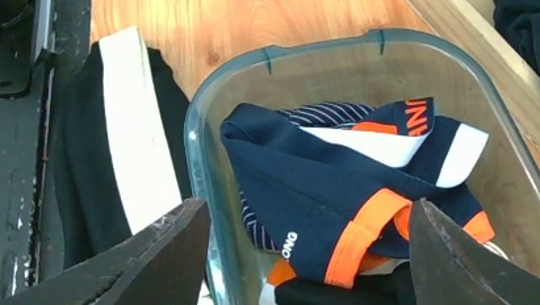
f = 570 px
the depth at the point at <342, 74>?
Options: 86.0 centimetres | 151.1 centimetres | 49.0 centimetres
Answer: 49.0 centimetres
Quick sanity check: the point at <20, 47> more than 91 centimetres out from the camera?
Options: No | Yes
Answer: No
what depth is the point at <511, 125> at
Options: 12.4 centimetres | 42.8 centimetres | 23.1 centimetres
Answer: 42.8 centimetres
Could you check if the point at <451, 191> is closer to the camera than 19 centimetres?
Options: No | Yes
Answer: No
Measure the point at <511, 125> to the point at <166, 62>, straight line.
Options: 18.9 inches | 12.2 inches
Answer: 12.2 inches
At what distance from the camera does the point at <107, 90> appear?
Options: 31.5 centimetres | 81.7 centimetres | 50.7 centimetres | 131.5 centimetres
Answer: 50.7 centimetres
